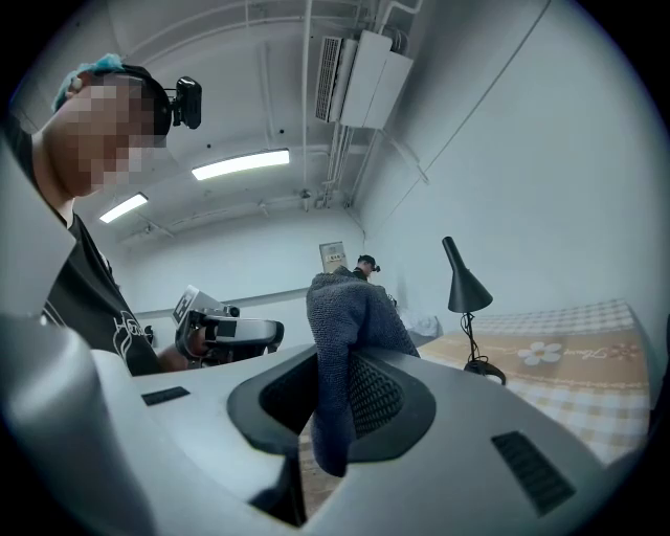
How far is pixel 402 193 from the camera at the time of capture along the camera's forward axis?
5.627ft

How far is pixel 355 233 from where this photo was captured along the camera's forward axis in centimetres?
315.7

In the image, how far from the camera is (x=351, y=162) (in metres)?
2.37

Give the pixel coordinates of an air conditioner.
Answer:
(366, 74)

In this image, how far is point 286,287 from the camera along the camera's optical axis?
2.79 m

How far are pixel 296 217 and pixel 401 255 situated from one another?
7.033ft

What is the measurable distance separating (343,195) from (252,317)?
9.687 ft

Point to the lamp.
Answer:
[463,289]

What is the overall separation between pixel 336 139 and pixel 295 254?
79.30 inches

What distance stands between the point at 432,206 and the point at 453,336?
1149 millimetres

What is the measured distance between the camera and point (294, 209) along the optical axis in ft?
10.21

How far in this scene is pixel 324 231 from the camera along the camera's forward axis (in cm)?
309.0

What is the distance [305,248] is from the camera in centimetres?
297.5

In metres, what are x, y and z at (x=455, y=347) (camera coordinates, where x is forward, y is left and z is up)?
(0.687, -0.678, -0.448)

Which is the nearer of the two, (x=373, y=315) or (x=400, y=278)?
(x=373, y=315)

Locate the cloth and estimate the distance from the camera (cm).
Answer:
(344, 313), 9.6 cm

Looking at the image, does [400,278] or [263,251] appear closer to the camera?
[400,278]

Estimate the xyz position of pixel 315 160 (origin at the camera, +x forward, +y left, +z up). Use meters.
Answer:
(2.283, 0.282, 1.708)

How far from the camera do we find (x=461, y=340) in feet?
2.40

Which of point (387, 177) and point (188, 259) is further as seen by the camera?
point (188, 259)
